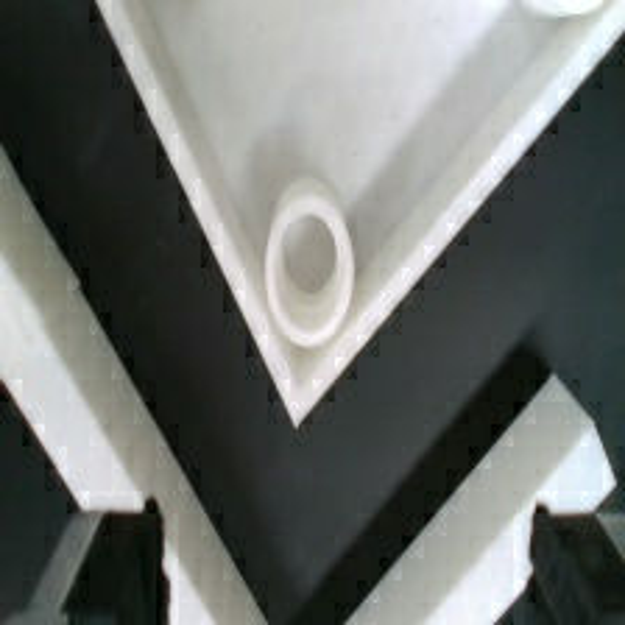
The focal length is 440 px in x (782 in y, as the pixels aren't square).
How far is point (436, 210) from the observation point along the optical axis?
167mm

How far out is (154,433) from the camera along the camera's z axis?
7.60 inches

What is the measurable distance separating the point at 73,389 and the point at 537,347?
193mm

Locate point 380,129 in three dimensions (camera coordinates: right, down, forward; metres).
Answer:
(0.026, -0.041, 0.178)

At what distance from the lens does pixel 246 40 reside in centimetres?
17.1

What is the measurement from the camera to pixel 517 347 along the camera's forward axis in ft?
0.651

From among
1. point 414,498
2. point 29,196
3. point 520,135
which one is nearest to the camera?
point 520,135

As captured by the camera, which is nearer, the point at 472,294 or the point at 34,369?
the point at 34,369

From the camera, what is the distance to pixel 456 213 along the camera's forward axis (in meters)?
0.160

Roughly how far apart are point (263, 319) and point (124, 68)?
3.10 inches

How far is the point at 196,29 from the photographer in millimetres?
169

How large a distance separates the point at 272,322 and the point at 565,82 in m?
0.112

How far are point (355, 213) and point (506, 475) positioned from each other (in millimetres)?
93

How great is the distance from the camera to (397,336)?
195mm

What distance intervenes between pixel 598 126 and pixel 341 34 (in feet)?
0.362

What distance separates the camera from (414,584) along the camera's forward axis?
0.649 feet

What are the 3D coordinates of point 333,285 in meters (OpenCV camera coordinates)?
(0.006, -0.005, 0.174)

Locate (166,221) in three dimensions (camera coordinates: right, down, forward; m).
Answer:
(-0.062, -0.020, 0.183)

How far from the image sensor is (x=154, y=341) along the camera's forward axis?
19.1 cm

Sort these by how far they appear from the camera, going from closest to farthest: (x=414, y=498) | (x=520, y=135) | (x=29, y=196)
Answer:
1. (x=520, y=135)
2. (x=29, y=196)
3. (x=414, y=498)

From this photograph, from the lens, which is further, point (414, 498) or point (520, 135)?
point (414, 498)

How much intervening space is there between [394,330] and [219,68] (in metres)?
0.096

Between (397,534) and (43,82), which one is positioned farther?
(397,534)
